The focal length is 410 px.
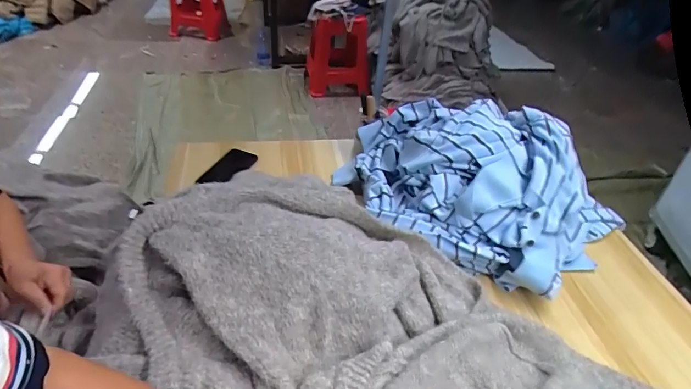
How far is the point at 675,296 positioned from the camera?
2.583 ft

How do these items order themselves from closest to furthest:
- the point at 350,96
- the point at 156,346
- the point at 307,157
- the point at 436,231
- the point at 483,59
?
the point at 156,346, the point at 436,231, the point at 307,157, the point at 483,59, the point at 350,96

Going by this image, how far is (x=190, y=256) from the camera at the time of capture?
0.490 meters

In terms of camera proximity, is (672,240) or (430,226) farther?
(672,240)

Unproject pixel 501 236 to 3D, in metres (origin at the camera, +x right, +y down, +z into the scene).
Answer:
(0.291, 0.079, 0.761)

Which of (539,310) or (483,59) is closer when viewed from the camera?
(539,310)

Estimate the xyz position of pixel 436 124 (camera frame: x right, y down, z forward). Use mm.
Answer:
(194, -147, 862)

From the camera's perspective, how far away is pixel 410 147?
0.871 meters

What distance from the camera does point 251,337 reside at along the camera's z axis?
0.445m

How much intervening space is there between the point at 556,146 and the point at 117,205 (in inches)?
52.96

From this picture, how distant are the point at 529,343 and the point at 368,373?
29.0 centimetres

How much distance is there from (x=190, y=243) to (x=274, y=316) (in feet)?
0.466

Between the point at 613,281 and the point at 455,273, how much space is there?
35.0cm

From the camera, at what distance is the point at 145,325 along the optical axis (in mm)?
477

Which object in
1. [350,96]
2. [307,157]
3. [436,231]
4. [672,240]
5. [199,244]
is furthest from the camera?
[350,96]

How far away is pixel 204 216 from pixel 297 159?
580 millimetres

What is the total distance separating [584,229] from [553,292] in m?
0.258

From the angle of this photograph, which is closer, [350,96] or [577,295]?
[577,295]

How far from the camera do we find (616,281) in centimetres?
79.9

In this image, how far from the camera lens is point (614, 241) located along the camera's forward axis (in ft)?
2.873

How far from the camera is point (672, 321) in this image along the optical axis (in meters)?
0.757

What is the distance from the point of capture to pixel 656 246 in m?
1.845

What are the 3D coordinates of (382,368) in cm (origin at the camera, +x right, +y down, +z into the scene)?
(4.2, 20.2, 47.3)
